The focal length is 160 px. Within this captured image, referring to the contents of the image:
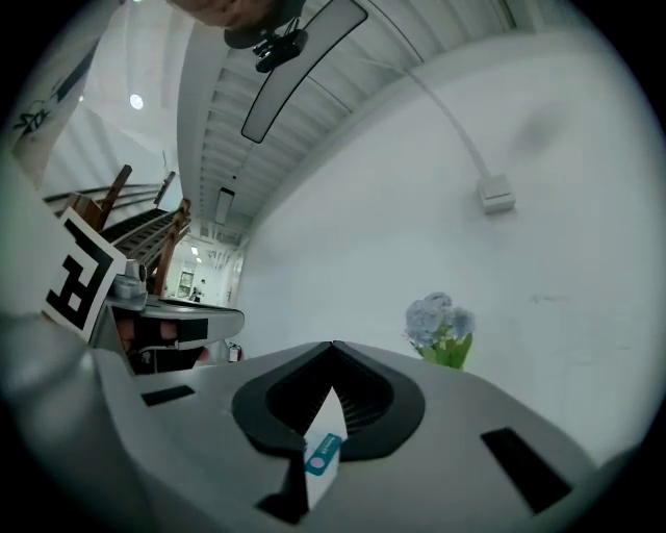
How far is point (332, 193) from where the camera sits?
0.873 m

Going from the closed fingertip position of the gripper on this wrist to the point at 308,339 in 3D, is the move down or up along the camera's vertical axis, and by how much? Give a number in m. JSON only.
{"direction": "down", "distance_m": 0.315}

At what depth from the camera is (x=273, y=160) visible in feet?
5.141

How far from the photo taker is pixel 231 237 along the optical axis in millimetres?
3613

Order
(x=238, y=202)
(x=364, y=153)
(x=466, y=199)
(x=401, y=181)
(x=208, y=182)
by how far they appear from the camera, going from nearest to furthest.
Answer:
(x=466, y=199)
(x=401, y=181)
(x=364, y=153)
(x=208, y=182)
(x=238, y=202)

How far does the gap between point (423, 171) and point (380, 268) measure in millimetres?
380

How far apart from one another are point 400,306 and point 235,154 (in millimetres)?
2192

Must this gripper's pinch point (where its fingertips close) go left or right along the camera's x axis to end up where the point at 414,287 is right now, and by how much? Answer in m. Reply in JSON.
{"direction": "right", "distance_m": 0.243}

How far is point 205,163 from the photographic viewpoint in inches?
59.58

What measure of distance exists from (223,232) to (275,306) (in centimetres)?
331.1

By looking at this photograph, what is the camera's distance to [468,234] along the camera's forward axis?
326 mm

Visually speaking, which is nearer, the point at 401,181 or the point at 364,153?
the point at 401,181

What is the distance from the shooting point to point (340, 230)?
2.402ft

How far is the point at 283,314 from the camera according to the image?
0.982m

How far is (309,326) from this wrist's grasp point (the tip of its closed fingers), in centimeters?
69.4

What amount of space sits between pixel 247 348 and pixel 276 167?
213.3 cm

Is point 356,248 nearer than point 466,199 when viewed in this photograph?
No

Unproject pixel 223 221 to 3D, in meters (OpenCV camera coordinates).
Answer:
(-1.958, -0.794, 2.433)

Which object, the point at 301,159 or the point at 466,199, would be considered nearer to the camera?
the point at 466,199

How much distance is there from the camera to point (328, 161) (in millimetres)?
1029

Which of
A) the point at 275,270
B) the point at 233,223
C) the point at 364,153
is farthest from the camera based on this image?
the point at 233,223

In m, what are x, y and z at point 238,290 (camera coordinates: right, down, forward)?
(-1.542, 0.424, 2.351)

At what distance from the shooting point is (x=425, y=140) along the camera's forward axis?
462 millimetres

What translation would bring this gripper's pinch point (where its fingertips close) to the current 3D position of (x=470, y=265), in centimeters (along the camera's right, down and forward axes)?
(34.7, -5.1, 20.4)

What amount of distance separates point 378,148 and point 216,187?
8.403 ft

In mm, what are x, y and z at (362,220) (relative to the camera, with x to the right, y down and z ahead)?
(128, -190, 637)

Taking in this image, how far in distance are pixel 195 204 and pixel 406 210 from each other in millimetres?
3454
